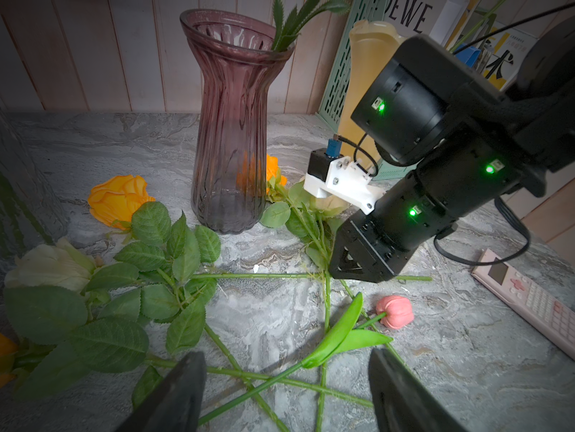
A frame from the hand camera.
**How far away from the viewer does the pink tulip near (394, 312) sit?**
28.4 centimeters

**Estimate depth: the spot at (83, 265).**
23.4 centimeters

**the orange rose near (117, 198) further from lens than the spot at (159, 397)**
Yes

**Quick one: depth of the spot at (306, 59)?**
57.9 centimeters

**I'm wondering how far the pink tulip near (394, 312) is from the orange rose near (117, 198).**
33.9 centimeters

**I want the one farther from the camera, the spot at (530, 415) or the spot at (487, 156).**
The spot at (530, 415)

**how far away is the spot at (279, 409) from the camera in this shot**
22.0 centimeters

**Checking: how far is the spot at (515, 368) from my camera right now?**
30.5 centimeters

